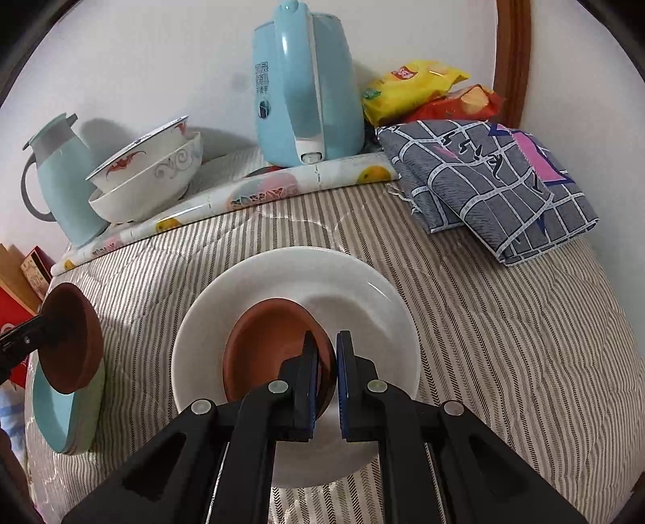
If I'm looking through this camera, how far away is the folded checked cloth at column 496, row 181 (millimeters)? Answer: about 196 mm
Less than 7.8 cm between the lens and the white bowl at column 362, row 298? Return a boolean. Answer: false
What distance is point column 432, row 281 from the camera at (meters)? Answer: about 0.188 m
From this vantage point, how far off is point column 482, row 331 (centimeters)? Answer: about 15.7 cm
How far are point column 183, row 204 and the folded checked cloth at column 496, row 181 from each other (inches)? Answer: about 13.5 in
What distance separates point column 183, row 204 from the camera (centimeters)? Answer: about 24.8 cm
